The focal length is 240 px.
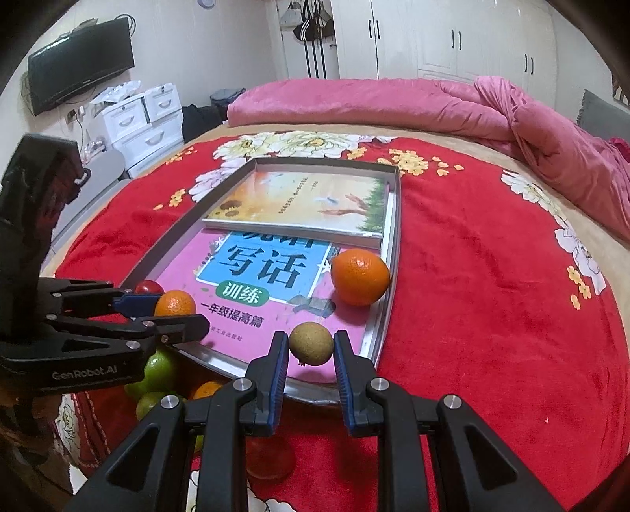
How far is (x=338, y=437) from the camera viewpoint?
0.121m

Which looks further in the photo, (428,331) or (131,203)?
(131,203)

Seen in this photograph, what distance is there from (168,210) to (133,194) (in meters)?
0.186

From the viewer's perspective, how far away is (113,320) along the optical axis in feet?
0.597

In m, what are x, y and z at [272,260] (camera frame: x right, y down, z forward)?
(-0.037, -0.014, 0.222)

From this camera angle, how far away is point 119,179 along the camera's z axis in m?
0.925

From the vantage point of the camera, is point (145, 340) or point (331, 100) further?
point (331, 100)

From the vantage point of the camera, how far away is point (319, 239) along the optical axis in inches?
9.28

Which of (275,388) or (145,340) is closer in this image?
(275,388)

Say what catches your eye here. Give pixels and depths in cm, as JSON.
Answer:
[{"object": "little brown fruit", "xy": [311, 343], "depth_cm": 11.5}]

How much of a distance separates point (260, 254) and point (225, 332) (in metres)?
0.087

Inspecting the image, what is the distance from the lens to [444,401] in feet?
0.208

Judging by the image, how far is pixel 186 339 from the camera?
0.138m

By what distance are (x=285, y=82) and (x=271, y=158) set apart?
633 millimetres

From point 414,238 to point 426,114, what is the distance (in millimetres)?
515

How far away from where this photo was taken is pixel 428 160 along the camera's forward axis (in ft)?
1.101

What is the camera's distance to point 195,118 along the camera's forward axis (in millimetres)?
1239

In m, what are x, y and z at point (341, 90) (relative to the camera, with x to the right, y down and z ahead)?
(0.090, -0.574, 0.585)
